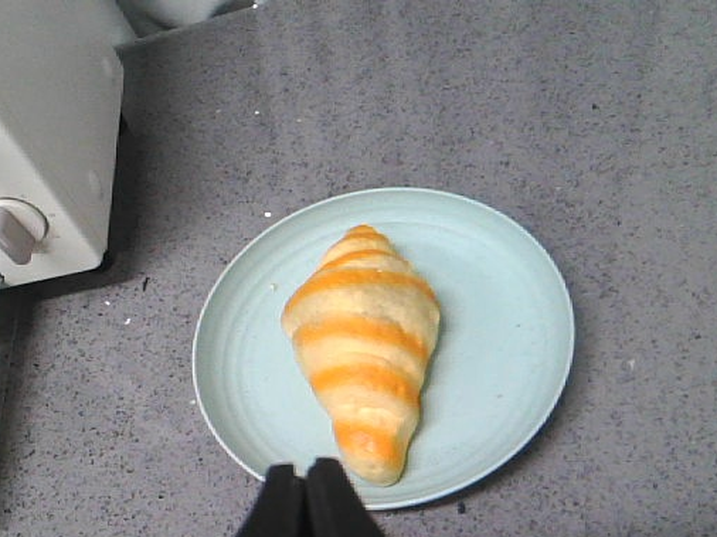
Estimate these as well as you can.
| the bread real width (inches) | 3.0 |
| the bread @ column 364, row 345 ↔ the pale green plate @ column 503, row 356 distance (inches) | 3.1 |
